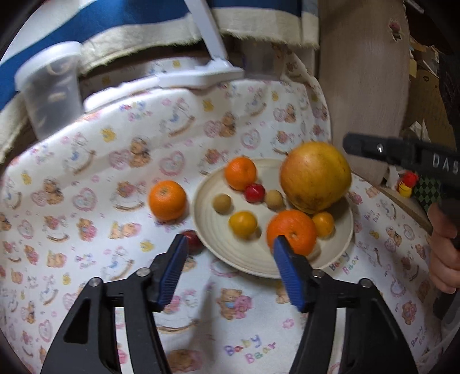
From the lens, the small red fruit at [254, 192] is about 220mm away.
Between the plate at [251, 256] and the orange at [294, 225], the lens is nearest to the orange.
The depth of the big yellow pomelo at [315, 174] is 160mm.
